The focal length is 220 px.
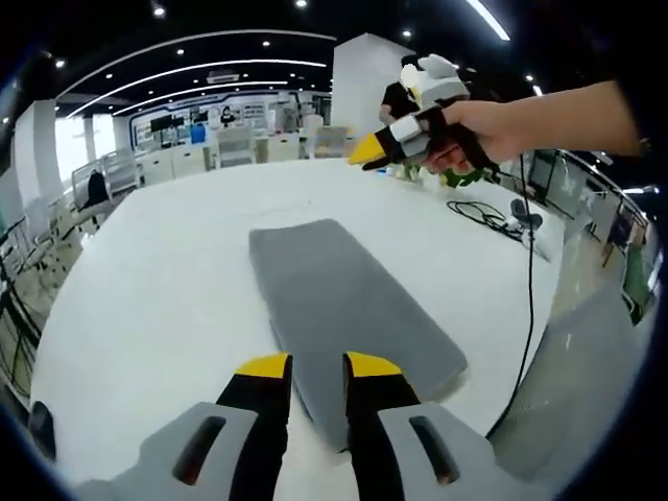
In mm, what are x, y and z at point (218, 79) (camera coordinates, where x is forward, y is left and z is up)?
(3987, 2932, 4709)

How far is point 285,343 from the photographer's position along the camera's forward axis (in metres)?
0.23

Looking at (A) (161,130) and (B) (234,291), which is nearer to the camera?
(B) (234,291)

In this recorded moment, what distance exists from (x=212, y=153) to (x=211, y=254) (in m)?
2.57

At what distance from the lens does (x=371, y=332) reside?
0.801 feet

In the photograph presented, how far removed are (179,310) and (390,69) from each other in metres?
3.56

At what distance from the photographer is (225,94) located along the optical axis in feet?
14.26

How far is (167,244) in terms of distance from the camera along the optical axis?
0.38 m

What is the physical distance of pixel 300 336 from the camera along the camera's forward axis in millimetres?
240

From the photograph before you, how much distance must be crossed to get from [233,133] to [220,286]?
8.825 ft

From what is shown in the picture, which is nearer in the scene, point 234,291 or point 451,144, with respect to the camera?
point 451,144

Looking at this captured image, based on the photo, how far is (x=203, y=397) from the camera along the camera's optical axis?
0.16 metres

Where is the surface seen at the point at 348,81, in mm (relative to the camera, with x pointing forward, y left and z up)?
(2829, -334, 2866)

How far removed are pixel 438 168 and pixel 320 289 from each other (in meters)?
0.24

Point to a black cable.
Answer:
[530,273]

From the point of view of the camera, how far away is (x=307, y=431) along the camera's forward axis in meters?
0.15

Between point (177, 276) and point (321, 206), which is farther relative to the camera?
point (321, 206)

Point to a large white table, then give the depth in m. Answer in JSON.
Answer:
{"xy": [158, 270], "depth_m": 0.310}

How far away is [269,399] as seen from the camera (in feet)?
0.22

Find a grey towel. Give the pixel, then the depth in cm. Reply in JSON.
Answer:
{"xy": [351, 312], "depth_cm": 27.1}
